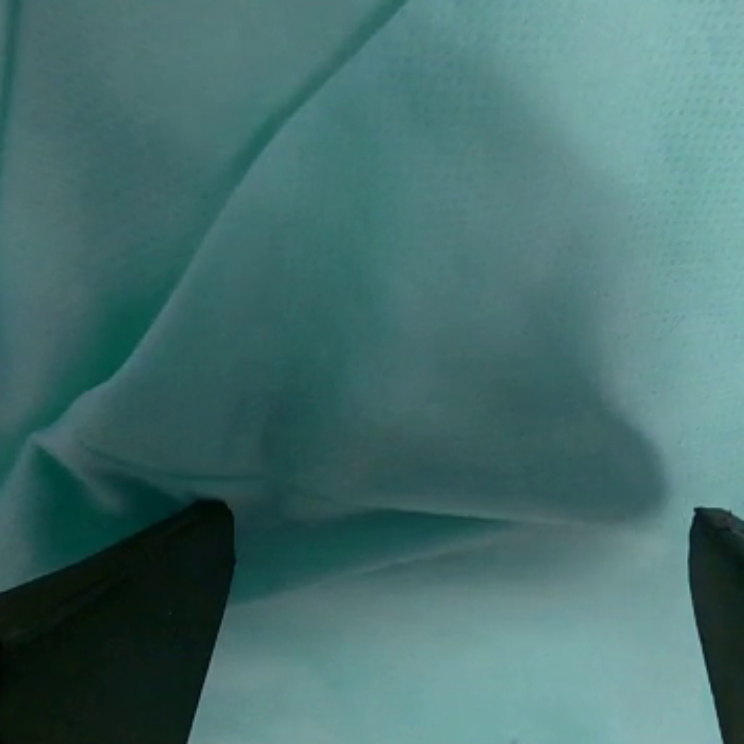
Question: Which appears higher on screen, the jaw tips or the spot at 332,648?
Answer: The jaw tips.

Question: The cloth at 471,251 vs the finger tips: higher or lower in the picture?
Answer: Higher.

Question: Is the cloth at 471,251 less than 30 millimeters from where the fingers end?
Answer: No.

